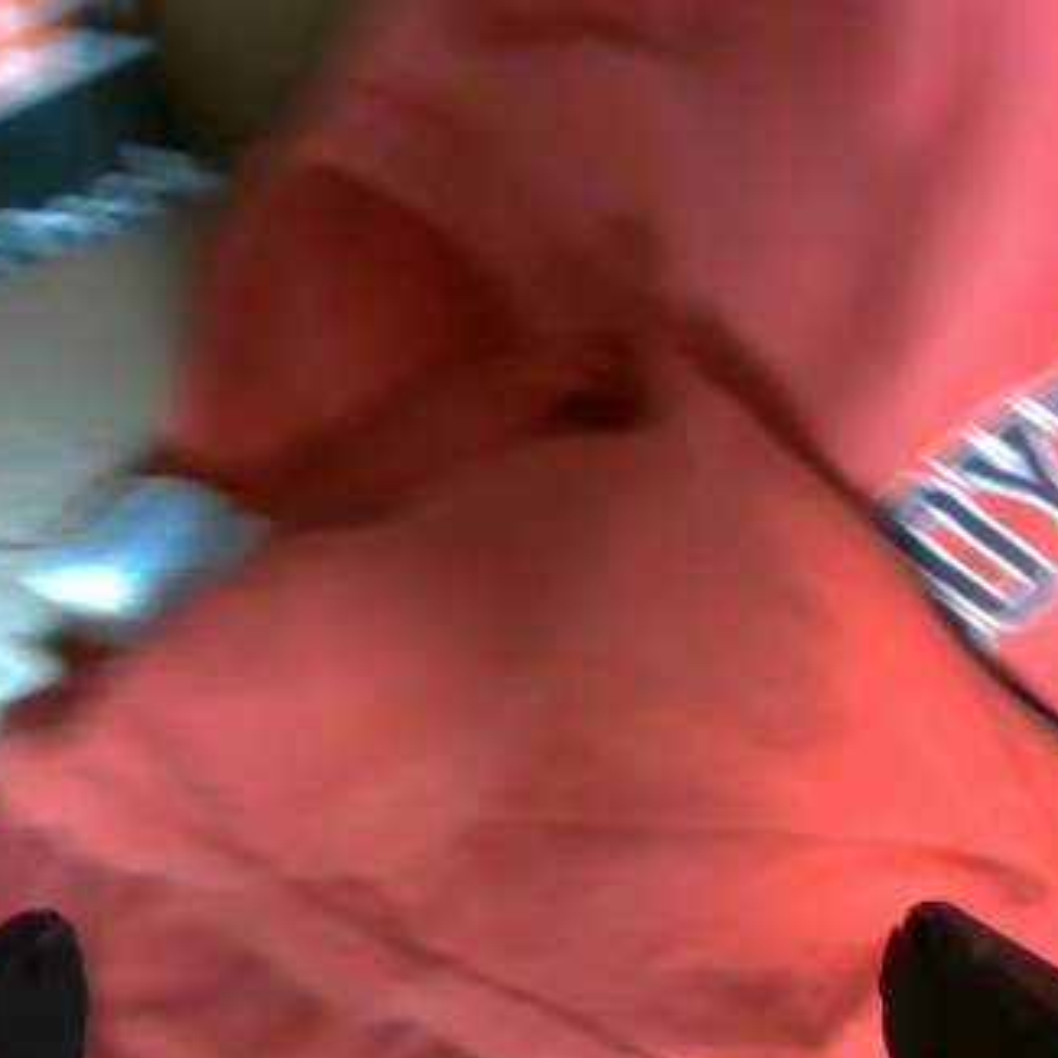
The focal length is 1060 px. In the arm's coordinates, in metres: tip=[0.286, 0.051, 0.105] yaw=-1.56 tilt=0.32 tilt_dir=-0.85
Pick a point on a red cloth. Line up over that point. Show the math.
Red cloth: at (489, 818)
Where the gripper would land: (352, 664)
Error right in the image ≈ 0.028 m
Error up in the image ≈ -0.038 m
Image right, in the arm's axes = (cos(yaw), sin(yaw)) = (cos(-1.56), sin(-1.56)) = (0.011, -1.000)
Image up, in the arm's axes = (-sin(yaw), cos(yaw)) = (1.000, 0.011)
Move = error right × image right + error up × image up = 0.028 × (0.011, -1.000) + (-0.038) × (1.000, 0.011) = (-0.038, -0.028) m
Goal = tip + move = (0.286, 0.051) + (-0.038, -0.028) = (0.248, 0.023) m
Distance to move = √((-0.038)² + (-0.028)²) = 0.047 m
Lined up before the move (within 0.02 m)? 0.047 ≥ 0.02, so no
